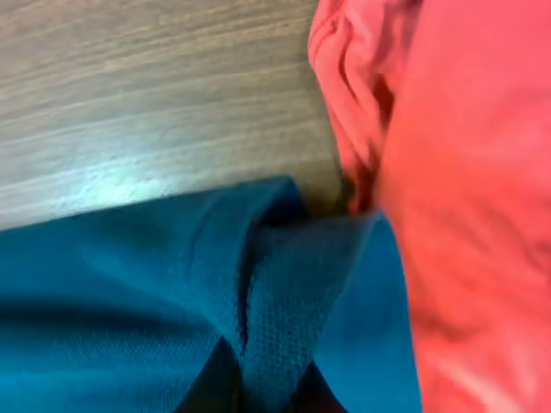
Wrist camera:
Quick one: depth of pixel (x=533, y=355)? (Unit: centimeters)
15.7 centimeters
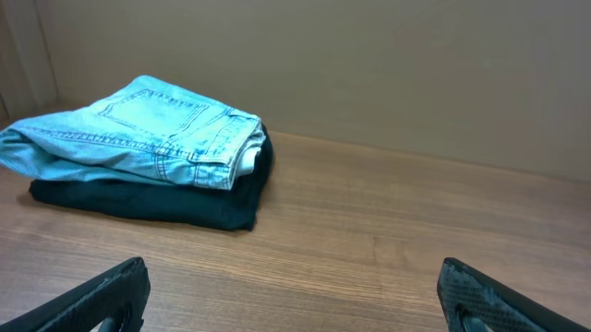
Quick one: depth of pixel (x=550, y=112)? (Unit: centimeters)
55.5 centimeters
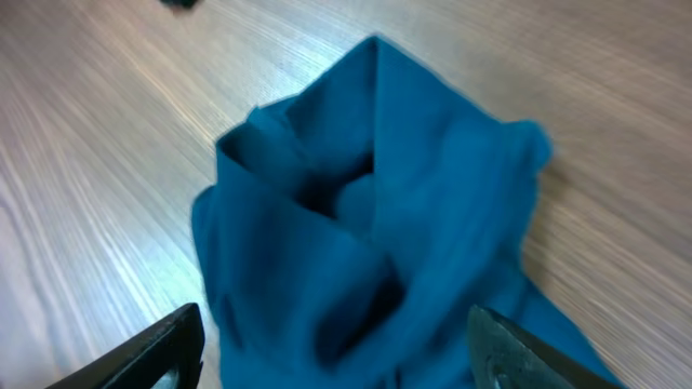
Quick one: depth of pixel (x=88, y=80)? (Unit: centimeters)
40.8 centimeters
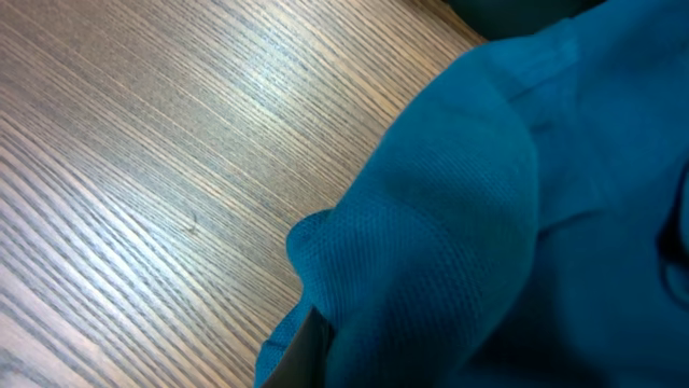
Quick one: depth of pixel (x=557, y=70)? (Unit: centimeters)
14.8 centimeters
